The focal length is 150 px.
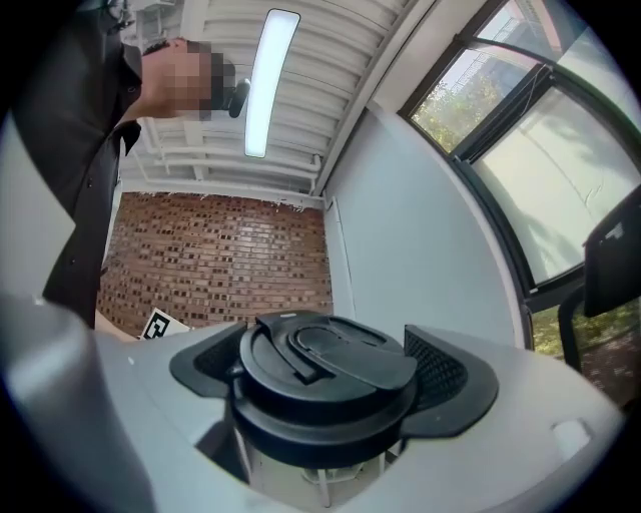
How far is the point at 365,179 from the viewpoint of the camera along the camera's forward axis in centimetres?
112.7

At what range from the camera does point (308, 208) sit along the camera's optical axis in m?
1.925

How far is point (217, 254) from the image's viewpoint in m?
1.277

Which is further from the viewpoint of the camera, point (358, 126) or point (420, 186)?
point (358, 126)

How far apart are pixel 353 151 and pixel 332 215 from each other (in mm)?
711

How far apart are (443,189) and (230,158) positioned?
195.0cm

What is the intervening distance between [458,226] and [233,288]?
158.2 cm

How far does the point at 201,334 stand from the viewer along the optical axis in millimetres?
62

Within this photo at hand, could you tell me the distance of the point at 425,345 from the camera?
2.61 inches

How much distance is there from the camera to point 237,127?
1230 mm

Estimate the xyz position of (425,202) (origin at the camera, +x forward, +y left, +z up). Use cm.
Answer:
(63.1, -47.9, 24.0)

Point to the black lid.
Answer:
[323,356]

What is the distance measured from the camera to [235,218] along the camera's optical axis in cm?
149.3

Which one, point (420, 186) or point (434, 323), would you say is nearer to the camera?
point (434, 323)

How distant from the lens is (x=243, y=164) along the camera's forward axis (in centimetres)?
138.2

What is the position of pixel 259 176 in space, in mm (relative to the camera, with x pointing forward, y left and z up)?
(1849, 883, 1036)

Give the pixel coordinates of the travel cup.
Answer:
[323, 379]

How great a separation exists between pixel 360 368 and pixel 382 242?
0.932 metres
